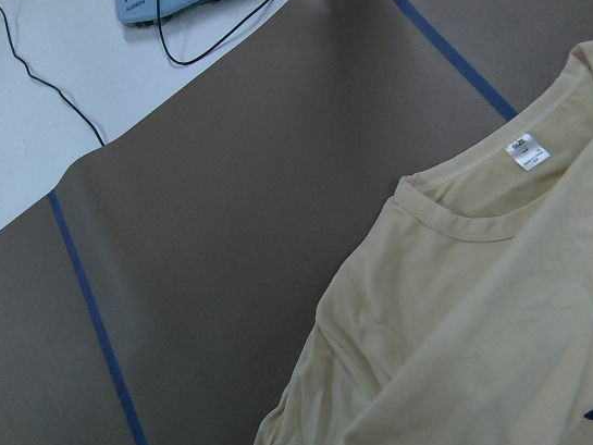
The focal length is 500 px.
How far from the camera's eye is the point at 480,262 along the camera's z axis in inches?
14.47

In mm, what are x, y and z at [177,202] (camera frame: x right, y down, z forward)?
(-113, -19, 477)

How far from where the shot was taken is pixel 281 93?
0.473m

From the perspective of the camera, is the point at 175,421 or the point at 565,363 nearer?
the point at 565,363

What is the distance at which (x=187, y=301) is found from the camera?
44.2cm

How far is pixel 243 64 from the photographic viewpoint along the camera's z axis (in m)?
0.498

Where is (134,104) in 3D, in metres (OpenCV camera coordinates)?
(-0.216, -0.157, 0.672)

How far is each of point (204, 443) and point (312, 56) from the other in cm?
35.2

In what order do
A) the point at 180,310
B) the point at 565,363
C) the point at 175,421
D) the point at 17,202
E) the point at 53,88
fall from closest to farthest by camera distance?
1. the point at 565,363
2. the point at 175,421
3. the point at 180,310
4. the point at 17,202
5. the point at 53,88

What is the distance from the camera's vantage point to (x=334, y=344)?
1.260 ft

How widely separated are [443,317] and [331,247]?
0.338 feet

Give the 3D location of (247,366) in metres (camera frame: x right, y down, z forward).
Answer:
(-0.040, 0.116, 0.406)

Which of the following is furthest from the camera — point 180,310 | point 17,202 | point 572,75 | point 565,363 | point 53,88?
point 53,88

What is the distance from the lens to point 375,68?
445mm

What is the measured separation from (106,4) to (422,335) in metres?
0.675

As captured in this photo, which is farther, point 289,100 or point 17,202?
point 17,202

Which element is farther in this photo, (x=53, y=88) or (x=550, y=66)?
(x=53, y=88)

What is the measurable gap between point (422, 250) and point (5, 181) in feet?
2.006

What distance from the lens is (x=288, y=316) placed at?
1.336 feet

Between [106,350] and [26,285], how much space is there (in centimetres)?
12.7

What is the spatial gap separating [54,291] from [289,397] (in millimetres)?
269

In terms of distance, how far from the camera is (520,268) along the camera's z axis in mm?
329

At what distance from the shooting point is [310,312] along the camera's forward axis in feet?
1.318
